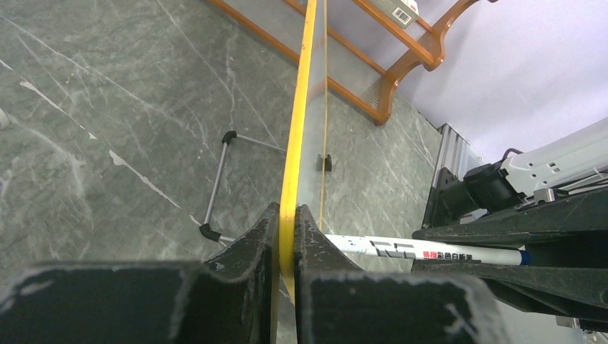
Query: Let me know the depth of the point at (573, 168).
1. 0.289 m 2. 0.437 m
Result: 2. 0.437 m
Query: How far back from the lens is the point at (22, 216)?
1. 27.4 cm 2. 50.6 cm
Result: 1. 27.4 cm
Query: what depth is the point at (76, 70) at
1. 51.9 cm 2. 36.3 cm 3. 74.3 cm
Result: 2. 36.3 cm
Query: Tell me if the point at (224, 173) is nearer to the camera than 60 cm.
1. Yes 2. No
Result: 1. Yes
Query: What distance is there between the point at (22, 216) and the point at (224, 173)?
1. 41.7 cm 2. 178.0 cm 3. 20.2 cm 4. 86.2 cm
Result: 3. 20.2 cm
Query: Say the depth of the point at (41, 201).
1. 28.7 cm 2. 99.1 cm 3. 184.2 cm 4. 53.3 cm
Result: 1. 28.7 cm
